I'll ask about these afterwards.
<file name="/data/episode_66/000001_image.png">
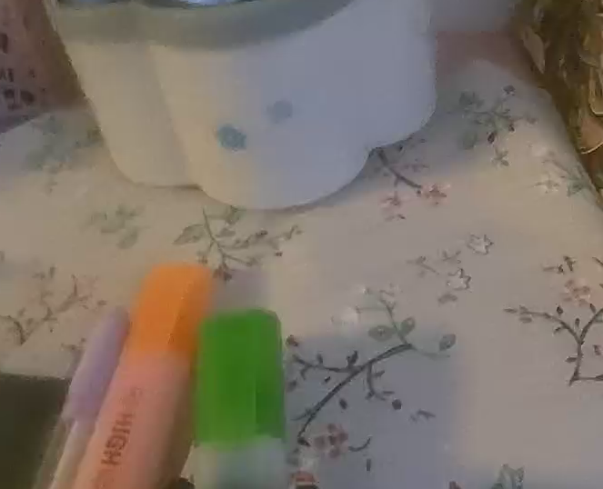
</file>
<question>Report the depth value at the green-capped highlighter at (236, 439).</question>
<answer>~140 mm.</answer>
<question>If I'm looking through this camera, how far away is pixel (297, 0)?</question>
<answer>~200 mm.</answer>
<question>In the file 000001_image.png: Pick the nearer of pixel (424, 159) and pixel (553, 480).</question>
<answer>Pixel (553, 480).</answer>
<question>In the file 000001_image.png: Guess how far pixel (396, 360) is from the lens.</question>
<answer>~209 mm.</answer>
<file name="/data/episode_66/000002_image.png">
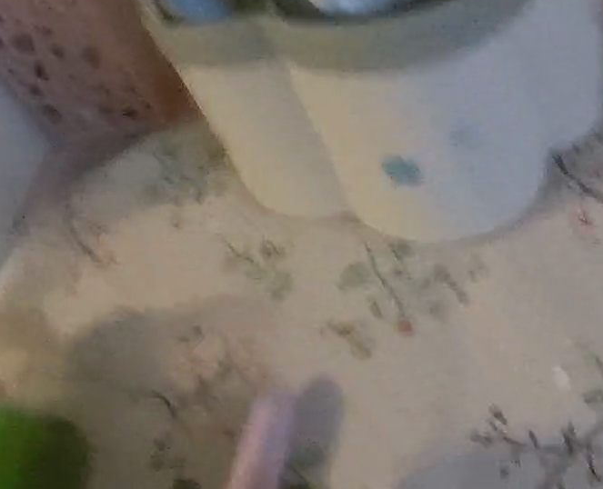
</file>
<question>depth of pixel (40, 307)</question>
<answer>~266 mm.</answer>
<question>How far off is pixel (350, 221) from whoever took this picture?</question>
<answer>~241 mm.</answer>
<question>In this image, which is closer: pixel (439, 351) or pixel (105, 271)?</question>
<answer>Pixel (439, 351).</answer>
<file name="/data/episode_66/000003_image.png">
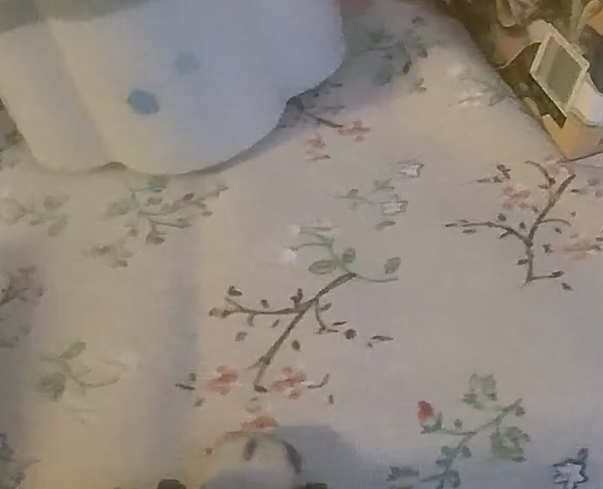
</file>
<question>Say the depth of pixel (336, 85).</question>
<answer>~277 mm.</answer>
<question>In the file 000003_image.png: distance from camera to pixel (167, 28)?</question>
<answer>~207 mm.</answer>
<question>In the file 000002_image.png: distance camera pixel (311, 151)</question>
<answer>~213 mm.</answer>
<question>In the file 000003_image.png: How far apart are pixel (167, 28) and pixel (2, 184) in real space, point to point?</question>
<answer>~124 mm.</answer>
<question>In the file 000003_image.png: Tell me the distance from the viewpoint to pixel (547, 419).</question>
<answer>~163 mm.</answer>
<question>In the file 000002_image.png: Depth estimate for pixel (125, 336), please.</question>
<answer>~242 mm.</answer>
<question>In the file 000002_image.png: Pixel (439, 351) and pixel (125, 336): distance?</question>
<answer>~115 mm.</answer>
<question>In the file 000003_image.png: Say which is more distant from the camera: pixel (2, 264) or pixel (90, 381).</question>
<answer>Pixel (2, 264).</answer>
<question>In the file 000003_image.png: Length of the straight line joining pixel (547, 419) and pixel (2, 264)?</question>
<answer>~202 mm.</answer>
